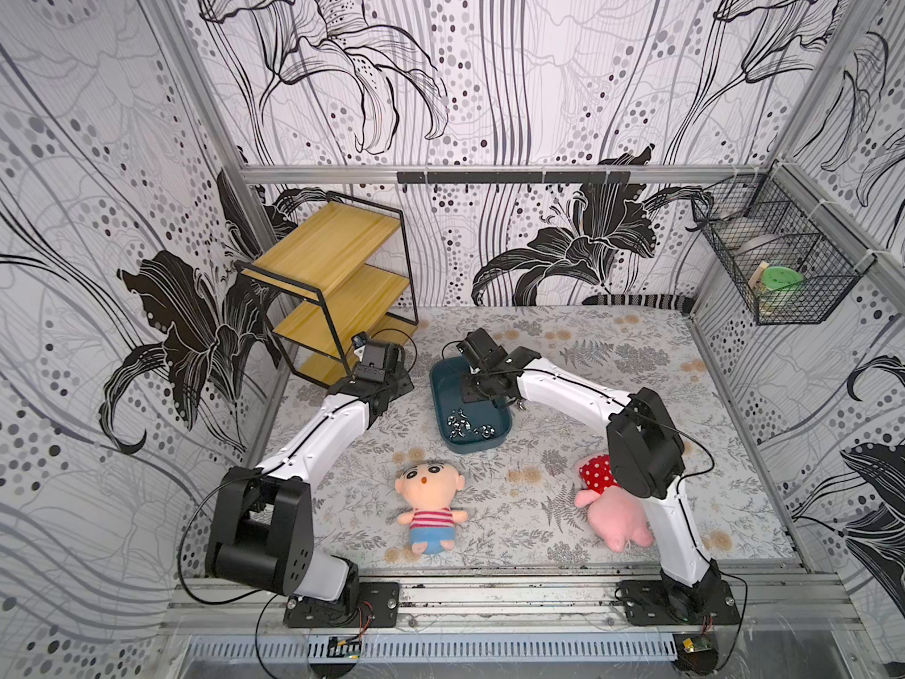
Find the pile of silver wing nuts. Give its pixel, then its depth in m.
(459, 426), 0.979 m
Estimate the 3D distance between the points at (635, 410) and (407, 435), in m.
0.563
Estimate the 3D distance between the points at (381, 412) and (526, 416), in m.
0.446
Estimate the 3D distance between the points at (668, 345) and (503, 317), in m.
0.463
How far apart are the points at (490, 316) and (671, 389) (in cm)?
52.4
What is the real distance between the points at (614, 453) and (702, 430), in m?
0.545
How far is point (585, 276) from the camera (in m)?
1.189
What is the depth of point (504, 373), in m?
0.692
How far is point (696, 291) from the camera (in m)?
1.225
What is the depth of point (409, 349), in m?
1.142
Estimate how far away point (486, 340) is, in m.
0.763
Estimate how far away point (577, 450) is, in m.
0.951
